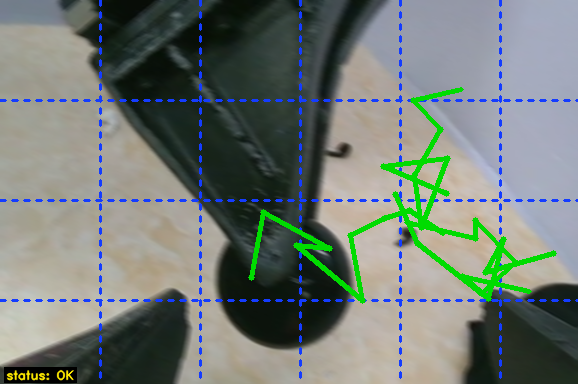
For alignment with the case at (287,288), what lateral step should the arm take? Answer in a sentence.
Compared with the fingertips, the case at (287,288) sits off to the side by 1.8cm to the left.
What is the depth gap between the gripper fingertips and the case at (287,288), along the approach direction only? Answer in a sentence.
Moving straight along its axis, the tool tip reaches the level of the case at (287,288) after 1.3cm.
